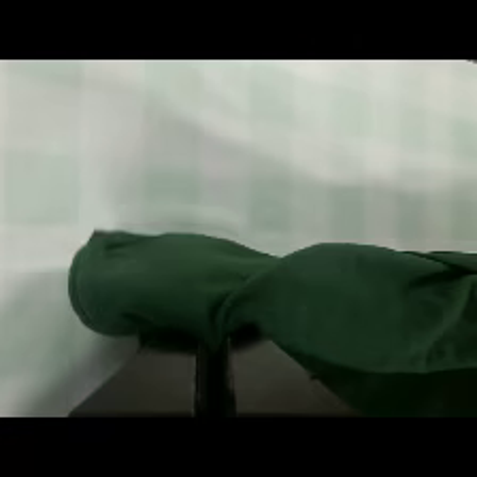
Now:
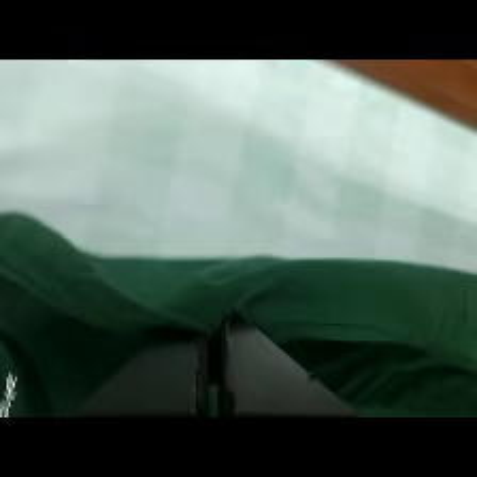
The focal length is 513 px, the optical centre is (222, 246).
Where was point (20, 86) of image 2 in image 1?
out of view
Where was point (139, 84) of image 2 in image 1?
out of view
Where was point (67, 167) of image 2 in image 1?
out of view
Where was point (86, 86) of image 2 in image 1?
out of view
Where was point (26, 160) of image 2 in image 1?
out of view
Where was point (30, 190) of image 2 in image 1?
out of view
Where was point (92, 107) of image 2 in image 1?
out of view
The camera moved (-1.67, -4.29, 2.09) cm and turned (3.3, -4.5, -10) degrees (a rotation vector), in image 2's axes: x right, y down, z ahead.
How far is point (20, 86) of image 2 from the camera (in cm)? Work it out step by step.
Same point in image 1: out of view, so can't triangulate
Estimated depth ≈ 24.1 cm
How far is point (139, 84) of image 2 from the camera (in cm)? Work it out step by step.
Same point in image 1: out of view, so can't triangulate
Estimated depth ≈ 26.7 cm
